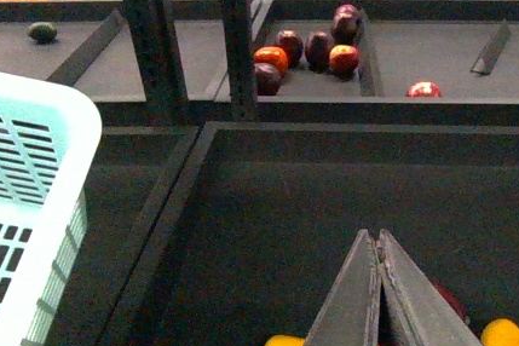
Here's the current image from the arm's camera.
Input: what depth is the basket located at (17, 138) at
In cm, please. Round it. Reply in plain English.
Output: 34 centimeters.
Input: Would you say the basket located at (17, 138) is left or right of the gripper? Reply in plain English.
Output: My answer: left.
